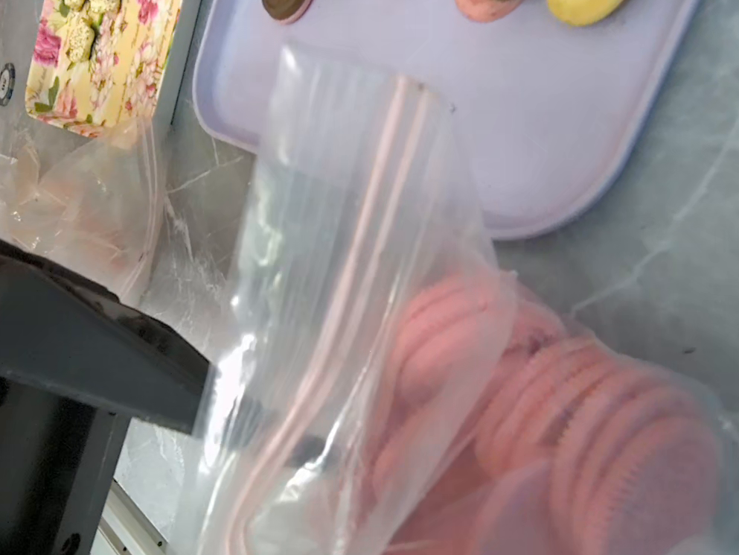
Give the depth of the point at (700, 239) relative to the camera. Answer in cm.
I'd estimate 15 cm.
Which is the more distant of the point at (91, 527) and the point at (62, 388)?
That's the point at (91, 527).
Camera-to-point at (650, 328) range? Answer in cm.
Approximately 16 cm.
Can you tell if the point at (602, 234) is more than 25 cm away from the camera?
No
